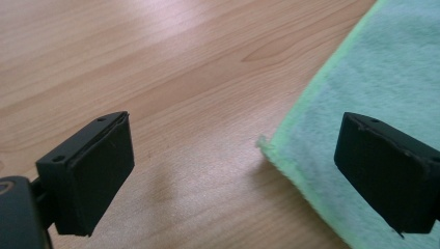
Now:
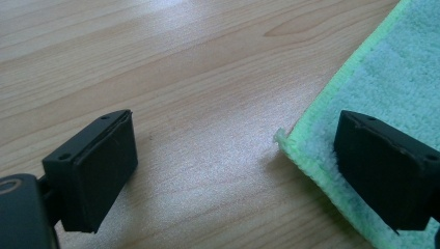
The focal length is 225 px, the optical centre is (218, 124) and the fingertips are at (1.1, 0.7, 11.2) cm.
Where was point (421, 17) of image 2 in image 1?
[375, 36]
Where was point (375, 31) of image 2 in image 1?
[336, 51]
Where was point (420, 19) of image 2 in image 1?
[374, 38]
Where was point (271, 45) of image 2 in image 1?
[248, 69]
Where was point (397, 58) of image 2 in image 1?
[355, 74]
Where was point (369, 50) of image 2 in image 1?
[332, 67]
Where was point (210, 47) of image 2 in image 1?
[196, 74]
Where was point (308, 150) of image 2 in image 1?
[286, 153]
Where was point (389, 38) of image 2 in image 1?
[348, 57]
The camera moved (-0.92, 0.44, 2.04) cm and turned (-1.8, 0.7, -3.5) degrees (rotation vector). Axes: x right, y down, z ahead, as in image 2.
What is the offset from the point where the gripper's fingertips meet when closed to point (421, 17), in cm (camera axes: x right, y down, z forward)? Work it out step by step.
Match in image 1: (375, 36)
Lens distortion: small
Without the rotation = (375, 36) rotated by (1.8, -0.7, 3.5) degrees = (378, 38)
Parallax in x = 378 − 421 = -43 px
Pixels from centre = 378 − 218 = 160 px
Depth = (focal length × move right − pixels from centre × move ahead) ÷ parallax = (225 × (-0.92) − 160 × 2.04) ÷ (-43) = (-207 − 326.4) ÷ (-43) = -533.4 ÷ (-43) = 12.4 cm
Right of the camera = (x − centre x) × depth ÷ focal length = (421 − 218) × 12.4 ÷ 225 = 11.2 cm
Down from the camera = (y − centre y) × depth ÷ focal length = (17 − 124) × 12.4 ÷ 225 = -5.9 cm
Offset = (right, down, depth) − fingertips = (11.2, -5.9, 12.4) − (1.1, 0.7, 11.2) = (10.1, -6.6, 1.2) cm
Between the fingers? no
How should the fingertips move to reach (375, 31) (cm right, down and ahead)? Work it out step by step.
Match in image 1: (336, 51)
Lens distortion: small
Without the rotation = (336, 51) rotated by (1.8, -0.7, 3.5) degrees = (338, 51)
Parallax in x = 338 − 375 = -37 px
Pixels from centre = 338 − 218 = 120 px
Depth = (focal length × move right − pixels from centre × move ahead) ÷ parallax = (225 × (-0.92) − 120 × 2.04) ÷ (-37) = (-207 − 244.8) ÷ (-37) = -451.8 ÷ (-37) = 12.2 cm
Right of the camera = (x − centre x) × depth ÷ focal length = (375 − 218) × 12.2 ÷ 225 = 8.5 cm
Down from the camera = (y − centre y) × depth ÷ focal length = (31 − 124) × 12.2 ÷ 225 = -5.0 cm
Offset = (right, down, depth) − fingertips = (8.5, -5.0, 12.2) − (1.1, 0.7, 11.2) = (7.4, -5.7, 1.0) cm
Between the fingers? no
